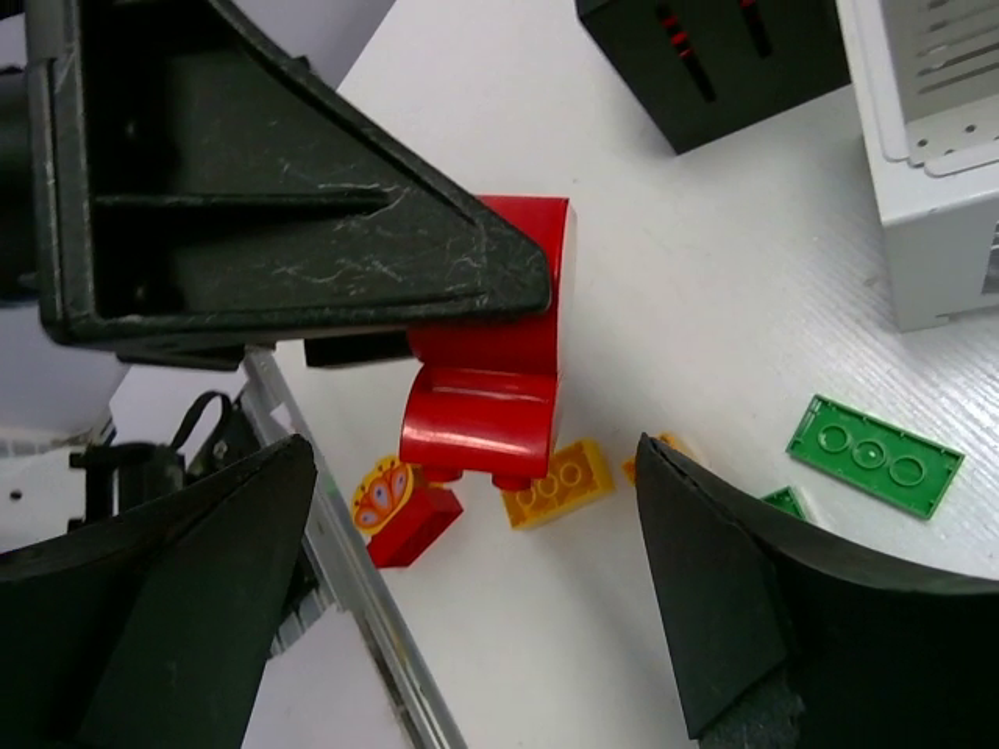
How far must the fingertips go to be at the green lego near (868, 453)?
The gap is 220 mm.
